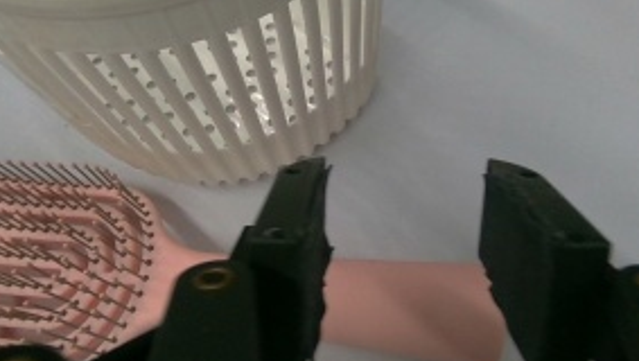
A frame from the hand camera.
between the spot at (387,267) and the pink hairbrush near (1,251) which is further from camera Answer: The pink hairbrush near (1,251), by depth.
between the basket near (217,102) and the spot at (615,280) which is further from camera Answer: The basket near (217,102), by depth.
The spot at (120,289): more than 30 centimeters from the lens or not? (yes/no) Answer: No.
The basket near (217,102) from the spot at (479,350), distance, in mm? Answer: 102 millimeters
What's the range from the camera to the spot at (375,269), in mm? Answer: I'd say 146 millimeters.
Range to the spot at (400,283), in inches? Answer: Maybe 6 inches.
